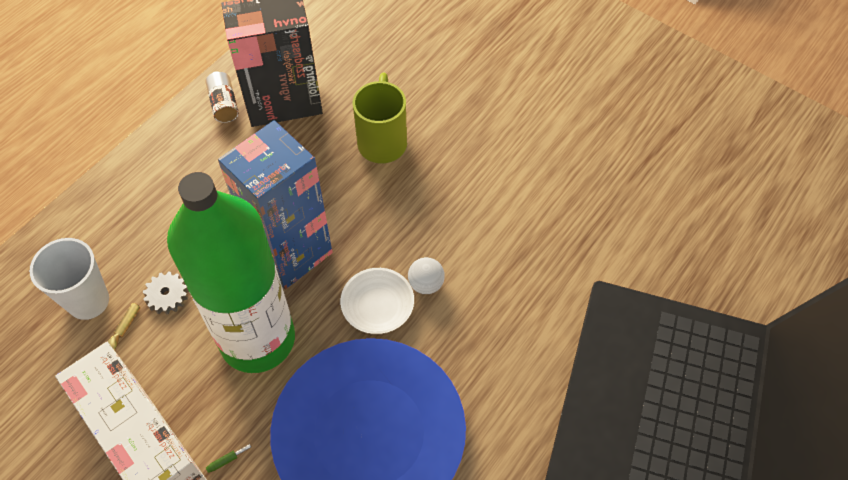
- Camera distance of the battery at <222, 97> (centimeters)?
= 115.4
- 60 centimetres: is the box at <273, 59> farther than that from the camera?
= yes
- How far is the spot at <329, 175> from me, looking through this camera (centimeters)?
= 113.1
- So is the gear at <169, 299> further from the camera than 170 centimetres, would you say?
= no
